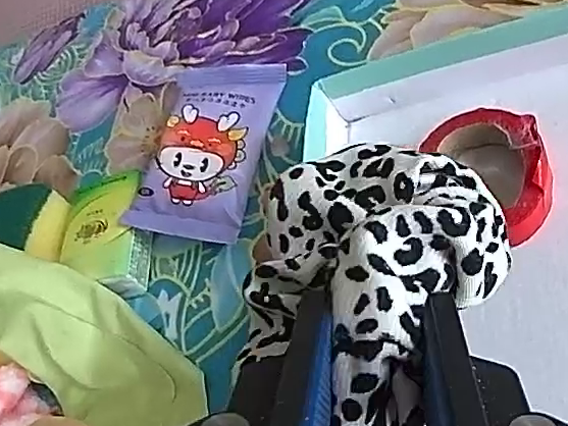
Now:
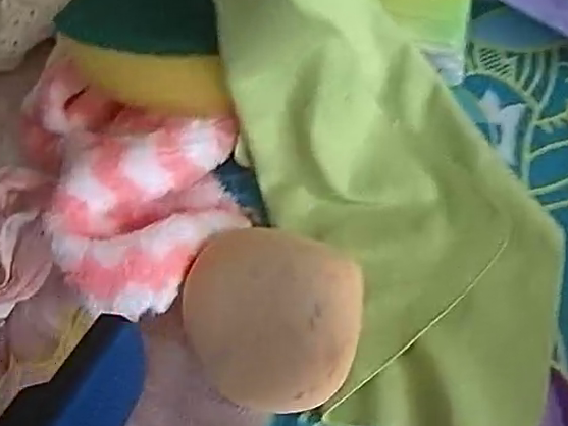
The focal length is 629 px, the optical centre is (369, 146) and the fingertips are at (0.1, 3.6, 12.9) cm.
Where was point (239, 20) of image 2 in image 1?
out of view
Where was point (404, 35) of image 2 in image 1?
[90, 279]
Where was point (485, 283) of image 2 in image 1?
[167, 419]
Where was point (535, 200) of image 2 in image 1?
[187, 358]
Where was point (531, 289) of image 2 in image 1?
[191, 416]
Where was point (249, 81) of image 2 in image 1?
[4, 342]
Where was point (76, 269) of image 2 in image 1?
out of view
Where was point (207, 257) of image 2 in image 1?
out of view
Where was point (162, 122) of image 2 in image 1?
out of view
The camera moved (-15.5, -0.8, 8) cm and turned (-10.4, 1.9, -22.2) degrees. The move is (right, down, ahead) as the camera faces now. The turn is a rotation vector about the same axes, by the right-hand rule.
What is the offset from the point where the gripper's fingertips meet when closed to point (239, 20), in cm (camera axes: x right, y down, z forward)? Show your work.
Match in image 1: out of view, so can't triangulate
Estimated depth ≈ 14.0 cm
Right of the camera = (x − centre x) × depth / focal length = (239 − 369) × 14.0 / 629 = -2.9 cm
Down from the camera = (y − centre y) × depth / focal length = (20 − 146) × 14.0 / 629 = -2.8 cm
Offset = (right, down, depth) − fingertips = (-2.9, -2.8, 14.0) − (0.1, 3.6, 12.9) = (-3.0, -6.4, 1.1) cm
Between the fingers? no
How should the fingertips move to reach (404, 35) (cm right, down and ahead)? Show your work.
Match in image 1: (90, 279)
Lens distortion: too large to triangulate
Estimated depth ≈ 18.7 cm
Right of the camera = (x − centre x) × depth / focal length = (404 − 369) × 18.7 / 629 = 1.0 cm
Down from the camera = (y − centre y) × depth / focal length = (35 − 146) × 18.7 / 629 = -3.3 cm
Offset = (right, down, depth) − fingertips = (1.0, -3.3, 18.7) − (0.1, 3.6, 12.9) = (0.9, -6.9, 5.8) cm
Between the fingers? no
